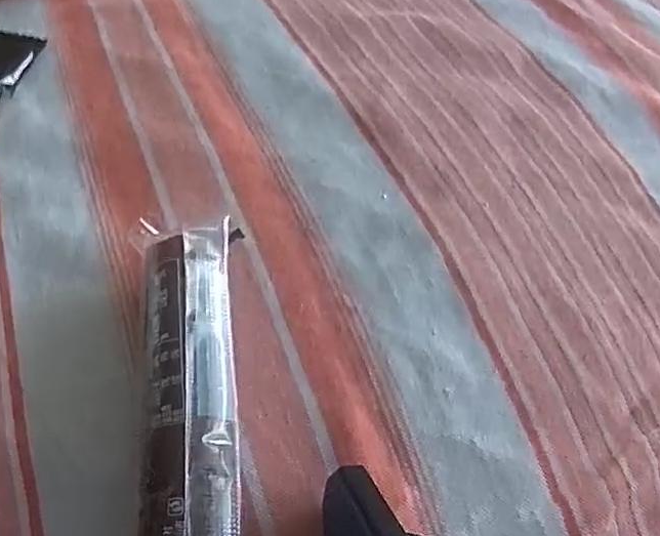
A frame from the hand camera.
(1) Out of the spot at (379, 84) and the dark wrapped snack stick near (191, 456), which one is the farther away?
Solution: The spot at (379, 84).
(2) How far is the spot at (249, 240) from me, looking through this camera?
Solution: ~16.4 centimetres.
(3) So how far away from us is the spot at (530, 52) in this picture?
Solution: ~22.7 centimetres.
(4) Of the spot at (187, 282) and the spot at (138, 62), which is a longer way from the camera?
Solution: The spot at (138, 62).
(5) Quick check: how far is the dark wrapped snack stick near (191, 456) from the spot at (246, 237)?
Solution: ~6.8 centimetres.
